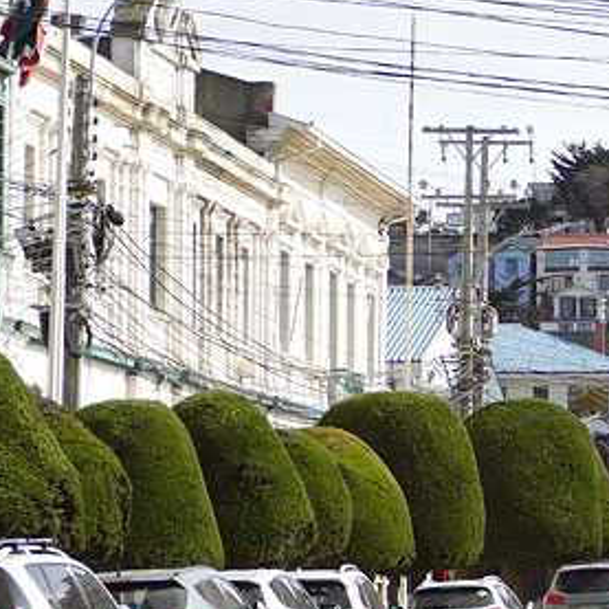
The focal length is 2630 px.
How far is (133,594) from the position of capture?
23472 millimetres

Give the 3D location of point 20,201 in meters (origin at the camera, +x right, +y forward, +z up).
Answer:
(-4.18, 38.79, 1.52)

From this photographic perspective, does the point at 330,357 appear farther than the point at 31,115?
Yes

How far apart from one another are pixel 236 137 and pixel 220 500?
68.6 feet

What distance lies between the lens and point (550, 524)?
57.2 meters

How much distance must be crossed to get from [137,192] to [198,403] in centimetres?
947

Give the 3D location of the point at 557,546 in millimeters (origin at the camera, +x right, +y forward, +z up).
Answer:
(5523, 57514, -5283)

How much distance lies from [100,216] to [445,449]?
54.4ft

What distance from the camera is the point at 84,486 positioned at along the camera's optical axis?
27.2 metres

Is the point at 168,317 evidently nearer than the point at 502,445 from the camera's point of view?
Yes

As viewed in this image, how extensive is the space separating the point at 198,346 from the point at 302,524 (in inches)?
545

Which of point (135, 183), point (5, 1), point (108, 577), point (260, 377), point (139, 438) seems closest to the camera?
point (108, 577)

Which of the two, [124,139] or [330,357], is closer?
[124,139]

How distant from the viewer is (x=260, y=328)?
54.7 m

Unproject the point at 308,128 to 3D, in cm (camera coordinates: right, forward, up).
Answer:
(9, 5549, 369)

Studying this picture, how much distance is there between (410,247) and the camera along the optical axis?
61.6 metres

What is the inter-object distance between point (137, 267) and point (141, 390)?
2556 mm

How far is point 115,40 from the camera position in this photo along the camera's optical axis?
47084 millimetres

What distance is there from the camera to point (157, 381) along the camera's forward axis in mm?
47865

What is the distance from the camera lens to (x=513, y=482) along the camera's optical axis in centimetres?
5738

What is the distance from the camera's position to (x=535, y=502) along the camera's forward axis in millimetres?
57284

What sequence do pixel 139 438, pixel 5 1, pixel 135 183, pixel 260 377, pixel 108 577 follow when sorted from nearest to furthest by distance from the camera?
pixel 108 577
pixel 139 438
pixel 5 1
pixel 135 183
pixel 260 377

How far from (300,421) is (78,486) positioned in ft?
105
